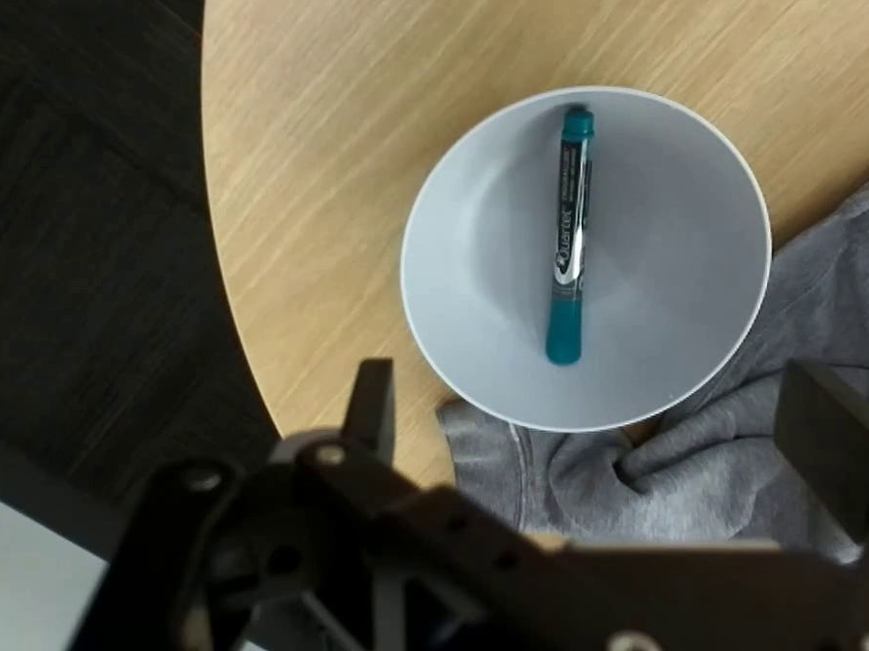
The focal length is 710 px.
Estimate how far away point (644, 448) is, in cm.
40.4
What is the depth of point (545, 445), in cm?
41.3
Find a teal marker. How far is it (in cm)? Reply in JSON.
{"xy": [563, 346], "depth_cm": 38.9}
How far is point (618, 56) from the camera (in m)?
0.347
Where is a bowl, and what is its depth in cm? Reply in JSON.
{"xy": [680, 242], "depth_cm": 37.2}
